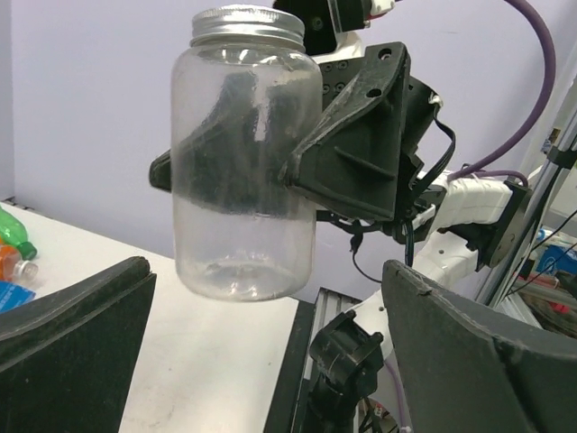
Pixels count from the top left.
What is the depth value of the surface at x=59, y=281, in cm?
64.8 centimeters from the camera.

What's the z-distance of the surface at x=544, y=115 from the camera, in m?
Depth: 0.715 meters.

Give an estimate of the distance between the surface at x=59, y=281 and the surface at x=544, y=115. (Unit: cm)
Close to 90.4 centimeters.

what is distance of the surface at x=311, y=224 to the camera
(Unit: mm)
I'd estimate 190 millimeters.

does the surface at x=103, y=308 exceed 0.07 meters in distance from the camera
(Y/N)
Y

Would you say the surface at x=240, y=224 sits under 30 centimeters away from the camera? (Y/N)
Y

